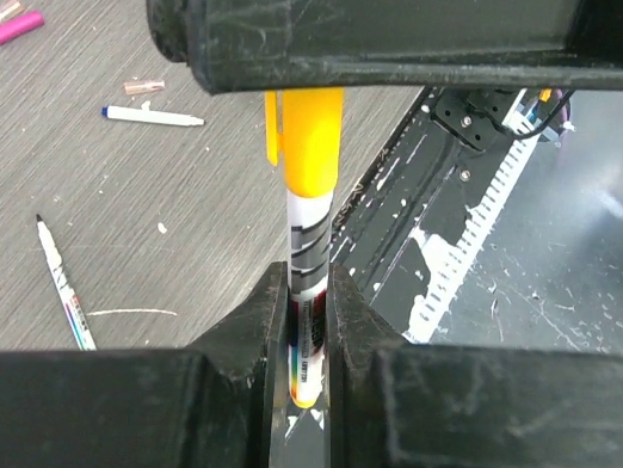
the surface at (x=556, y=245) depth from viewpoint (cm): 49.0
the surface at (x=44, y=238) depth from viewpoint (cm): 36.3
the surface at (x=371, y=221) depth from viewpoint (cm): 44.1
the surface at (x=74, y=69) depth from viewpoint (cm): 38.7
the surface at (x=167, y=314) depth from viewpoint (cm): 38.4
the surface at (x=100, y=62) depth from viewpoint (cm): 39.3
